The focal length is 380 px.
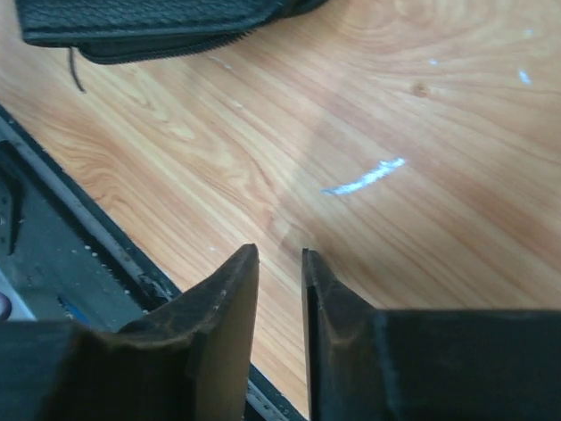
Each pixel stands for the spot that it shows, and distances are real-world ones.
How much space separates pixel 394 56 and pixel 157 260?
162mm

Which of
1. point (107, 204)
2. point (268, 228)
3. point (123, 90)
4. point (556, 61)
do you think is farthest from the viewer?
point (107, 204)

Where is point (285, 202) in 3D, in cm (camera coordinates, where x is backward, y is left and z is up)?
(-15.4, -0.2, 0.3)

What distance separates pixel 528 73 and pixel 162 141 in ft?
0.51

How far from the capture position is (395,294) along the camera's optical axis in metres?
0.14

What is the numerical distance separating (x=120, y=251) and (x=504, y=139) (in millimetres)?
230

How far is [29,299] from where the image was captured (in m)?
0.33

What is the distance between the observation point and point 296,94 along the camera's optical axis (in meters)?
0.14

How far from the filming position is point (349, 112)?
130mm

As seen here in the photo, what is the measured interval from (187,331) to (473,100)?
97 millimetres

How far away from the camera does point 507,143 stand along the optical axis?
104mm

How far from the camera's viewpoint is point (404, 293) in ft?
0.43

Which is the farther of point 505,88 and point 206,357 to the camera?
point 505,88

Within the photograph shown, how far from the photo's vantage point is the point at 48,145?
260 millimetres

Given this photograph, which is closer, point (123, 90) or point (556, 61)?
point (556, 61)

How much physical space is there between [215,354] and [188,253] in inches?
4.80

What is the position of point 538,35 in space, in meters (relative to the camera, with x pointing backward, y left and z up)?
(-0.095, -0.066, 0.045)

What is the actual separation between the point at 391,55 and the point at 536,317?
0.339 ft

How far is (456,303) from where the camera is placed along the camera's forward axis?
0.12 meters

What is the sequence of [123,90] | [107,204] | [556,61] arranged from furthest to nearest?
[107,204] > [123,90] > [556,61]

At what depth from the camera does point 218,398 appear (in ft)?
0.28

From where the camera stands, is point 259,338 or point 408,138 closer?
point 408,138

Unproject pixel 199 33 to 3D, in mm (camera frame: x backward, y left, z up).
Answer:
(-120, 25, 56)
